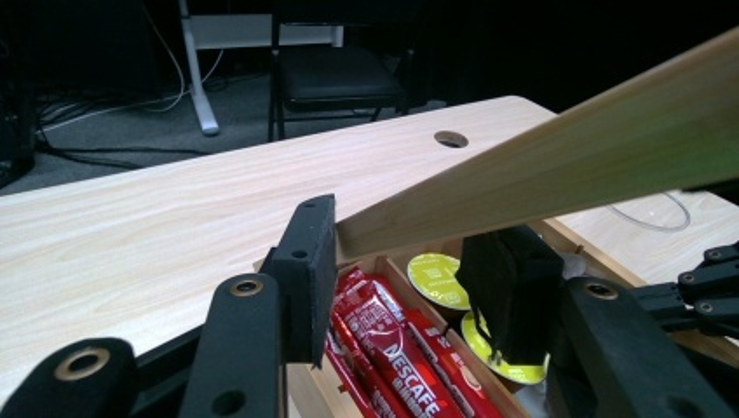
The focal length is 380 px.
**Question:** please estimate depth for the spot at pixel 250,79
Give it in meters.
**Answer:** It's about 2.22 m away.

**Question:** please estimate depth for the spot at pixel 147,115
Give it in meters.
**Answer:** It's about 1.76 m away.

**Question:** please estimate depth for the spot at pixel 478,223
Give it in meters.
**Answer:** It's about 0.07 m away.

